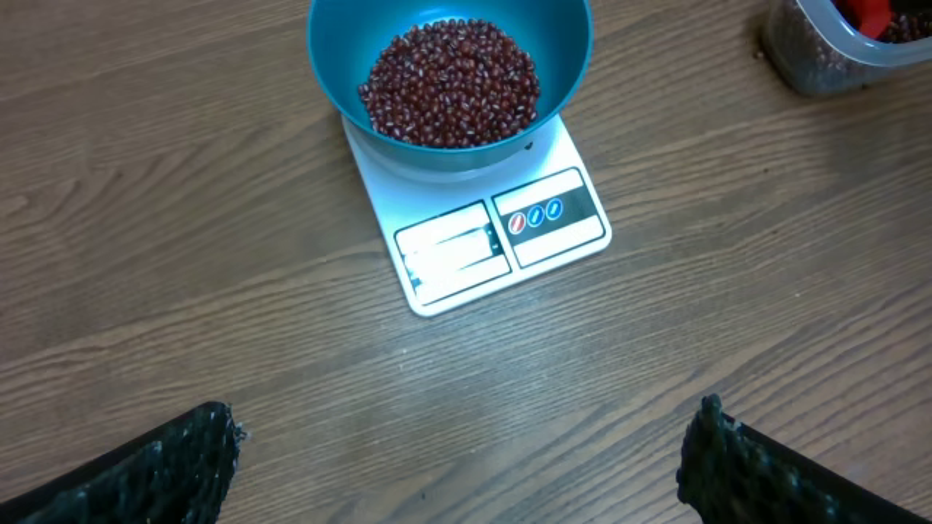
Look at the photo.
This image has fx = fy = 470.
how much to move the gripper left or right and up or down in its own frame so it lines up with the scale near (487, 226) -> right 0.013 m; down 0.050 m
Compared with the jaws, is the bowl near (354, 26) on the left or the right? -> left
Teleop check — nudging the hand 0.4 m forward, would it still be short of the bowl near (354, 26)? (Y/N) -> N
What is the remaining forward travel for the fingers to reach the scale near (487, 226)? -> 0.237 m
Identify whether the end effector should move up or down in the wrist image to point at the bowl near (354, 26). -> up
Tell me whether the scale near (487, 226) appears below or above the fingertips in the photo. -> above
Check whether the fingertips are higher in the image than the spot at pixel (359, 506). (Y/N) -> Y
